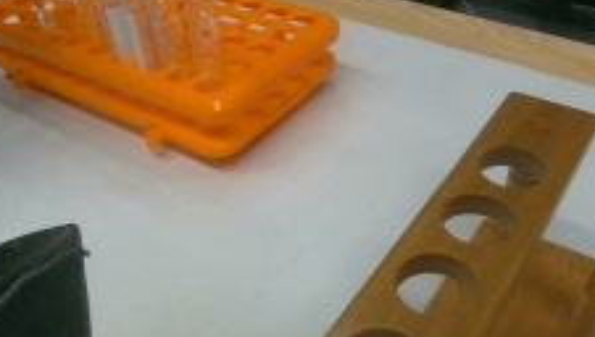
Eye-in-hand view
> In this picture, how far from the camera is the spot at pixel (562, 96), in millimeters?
I'd say 373 millimeters.
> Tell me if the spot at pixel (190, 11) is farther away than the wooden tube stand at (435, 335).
yes
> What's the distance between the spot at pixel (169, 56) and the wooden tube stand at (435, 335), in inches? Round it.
Looks like 9 inches.
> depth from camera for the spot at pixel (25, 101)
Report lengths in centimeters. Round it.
The camera is 41 centimeters from the spot at pixel (25, 101).
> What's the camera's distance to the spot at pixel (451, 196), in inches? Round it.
Approximately 7 inches.
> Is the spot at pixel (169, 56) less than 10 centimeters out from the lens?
no
